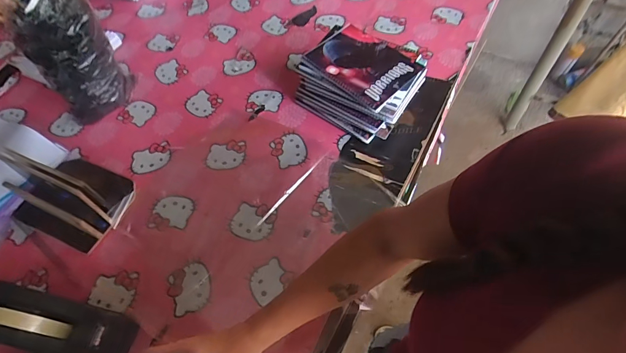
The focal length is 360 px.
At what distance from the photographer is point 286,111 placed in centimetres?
83.5

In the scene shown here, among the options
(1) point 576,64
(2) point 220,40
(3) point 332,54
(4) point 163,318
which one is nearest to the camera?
(4) point 163,318

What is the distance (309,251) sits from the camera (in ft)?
2.097

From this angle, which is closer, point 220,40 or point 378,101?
point 378,101

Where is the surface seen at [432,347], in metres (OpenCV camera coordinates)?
(0.094, 0.134, 0.285)

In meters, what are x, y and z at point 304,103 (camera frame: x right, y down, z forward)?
(-0.020, -0.166, 0.821)

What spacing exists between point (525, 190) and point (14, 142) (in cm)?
93.9

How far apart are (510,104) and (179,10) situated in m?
1.942

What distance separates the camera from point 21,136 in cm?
77.1

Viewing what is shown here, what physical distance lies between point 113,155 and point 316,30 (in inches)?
24.10

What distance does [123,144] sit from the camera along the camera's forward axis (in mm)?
800

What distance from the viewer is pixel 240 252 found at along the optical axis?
648 millimetres

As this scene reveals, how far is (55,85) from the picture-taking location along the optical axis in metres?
0.780

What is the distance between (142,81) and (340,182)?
580 millimetres

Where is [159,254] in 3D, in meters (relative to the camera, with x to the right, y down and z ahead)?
(-0.276, 0.140, 0.654)

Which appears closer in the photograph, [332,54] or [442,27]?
[332,54]

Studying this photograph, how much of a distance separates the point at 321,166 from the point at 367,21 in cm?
52.3

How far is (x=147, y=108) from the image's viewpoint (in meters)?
0.862

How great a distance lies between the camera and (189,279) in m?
0.625

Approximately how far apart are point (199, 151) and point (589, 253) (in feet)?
2.316

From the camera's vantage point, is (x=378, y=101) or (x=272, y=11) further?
(x=272, y=11)

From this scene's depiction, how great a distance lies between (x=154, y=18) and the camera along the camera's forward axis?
1058mm

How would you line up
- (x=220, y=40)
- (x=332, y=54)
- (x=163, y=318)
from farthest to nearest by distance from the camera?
1. (x=220, y=40)
2. (x=332, y=54)
3. (x=163, y=318)
